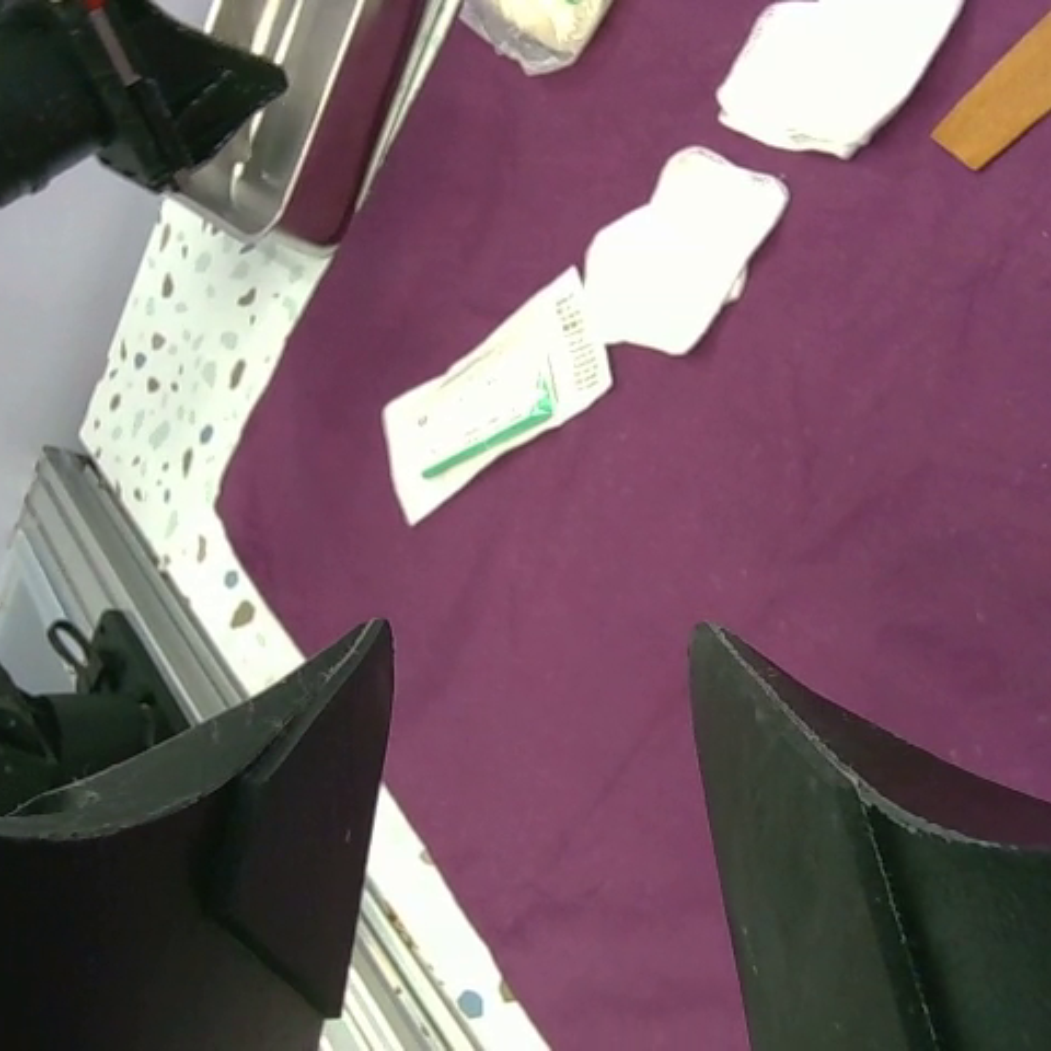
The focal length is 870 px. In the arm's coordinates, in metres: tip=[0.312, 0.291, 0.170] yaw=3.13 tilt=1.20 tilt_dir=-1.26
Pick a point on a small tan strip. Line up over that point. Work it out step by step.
Small tan strip: at (995, 114)
Spot straight below the gripper: (858, 674)
Offset right in the picture ≈ 0.058 m
Offset up in the picture ≈ 0.162 m
Picture right, in the arm's axes = (cos(yaw), sin(yaw)) = (cos(3.13), sin(3.13)) = (-1.000, 0.012)
Picture up, in the arm's axes = (-sin(yaw), cos(yaw)) = (-0.012, -1.000)
Move = offset right * picture right + offset up * picture up = 0.058 * (-1.000, 0.012) + 0.162 * (-0.012, -1.000) = (-0.060, -0.161) m
Goal = tip + move = (0.312, 0.291) + (-0.060, -0.161) = (0.252, 0.130) m
Length of the move = sqrt((-0.060)^2 + (-0.161)^2) = 0.172 m
Already lined up (within 0.02 m)? 0.172 >= 0.02, so no
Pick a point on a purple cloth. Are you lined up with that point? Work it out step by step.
Purple cloth: at (936, 465)
Spot straight below the gripper: (858, 674)
Offset right in the picture ≈ 0.029 m
Offset up in the picture ≈ 0.061 m
Picture right, in the arm's axes = (cos(yaw), sin(yaw)) = (cos(3.13), sin(3.13)) = (-1.000, 0.012)
Picture up, in the arm's axes = (-sin(yaw), cos(yaw)) = (-0.012, -1.000)
Move = offset right * picture right + offset up * picture up = 0.029 * (-1.000, 0.012) + 0.061 * (-0.012, -1.000) = (-0.030, -0.061) m
Goal = tip + move = (0.312, 0.291) + (-0.030, -0.061) = (0.282, 0.230) m
Length of the move = sqrt((-0.030)^2 + (-0.061)^2) = 0.068 m
Lined up (within 0.02 m)? 0.068 >= 0.02, so no
